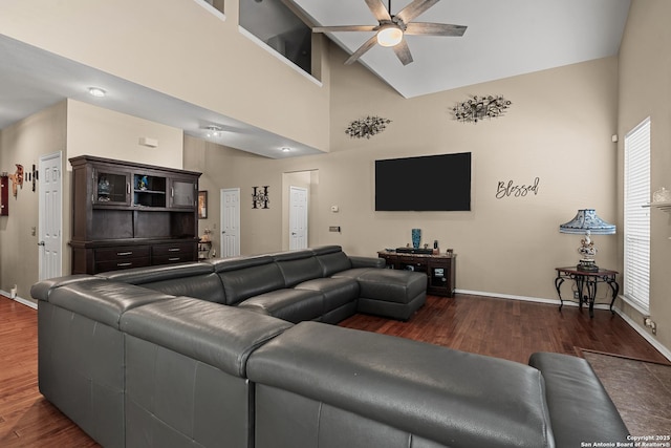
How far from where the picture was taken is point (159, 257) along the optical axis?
4.47 m

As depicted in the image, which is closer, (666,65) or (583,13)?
(666,65)

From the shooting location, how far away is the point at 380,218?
603 cm

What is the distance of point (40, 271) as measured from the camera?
170 inches

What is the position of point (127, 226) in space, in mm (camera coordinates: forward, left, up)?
(4465, 2892, -29)

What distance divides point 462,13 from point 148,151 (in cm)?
464

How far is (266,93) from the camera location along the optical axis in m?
4.80

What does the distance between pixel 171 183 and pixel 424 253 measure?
4.04 m

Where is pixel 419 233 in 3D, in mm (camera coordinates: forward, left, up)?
(5371, -1411, -158)

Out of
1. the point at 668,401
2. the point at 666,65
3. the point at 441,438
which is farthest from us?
the point at 666,65

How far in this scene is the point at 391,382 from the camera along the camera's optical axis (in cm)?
89

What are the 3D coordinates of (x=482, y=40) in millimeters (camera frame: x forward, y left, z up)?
(4340, -1989, 2478)

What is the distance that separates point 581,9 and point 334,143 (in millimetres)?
4064

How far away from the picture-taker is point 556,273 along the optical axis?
4.60 m

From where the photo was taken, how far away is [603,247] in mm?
4324

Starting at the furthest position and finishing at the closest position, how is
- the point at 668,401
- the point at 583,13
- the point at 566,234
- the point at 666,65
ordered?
the point at 566,234
the point at 583,13
the point at 666,65
the point at 668,401

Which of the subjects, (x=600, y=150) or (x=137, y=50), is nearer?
(x=137, y=50)

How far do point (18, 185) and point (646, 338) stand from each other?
8.16 m

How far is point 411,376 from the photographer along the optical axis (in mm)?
911

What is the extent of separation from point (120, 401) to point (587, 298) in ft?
17.3

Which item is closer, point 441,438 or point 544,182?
point 441,438

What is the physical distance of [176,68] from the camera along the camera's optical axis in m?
3.56

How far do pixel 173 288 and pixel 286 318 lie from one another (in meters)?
0.97
